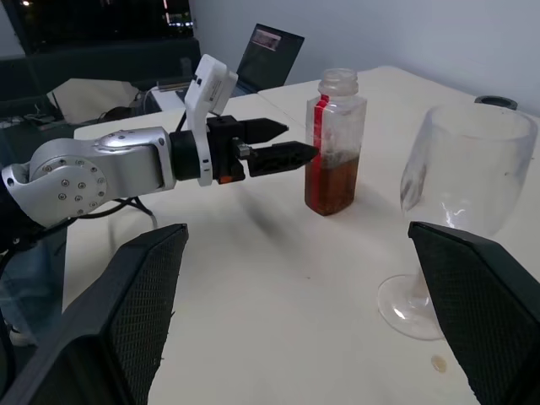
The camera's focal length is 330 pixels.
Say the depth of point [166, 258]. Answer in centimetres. 8.4 cm
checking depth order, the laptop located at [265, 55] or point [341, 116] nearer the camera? Point [341, 116]
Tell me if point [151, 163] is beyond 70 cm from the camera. No
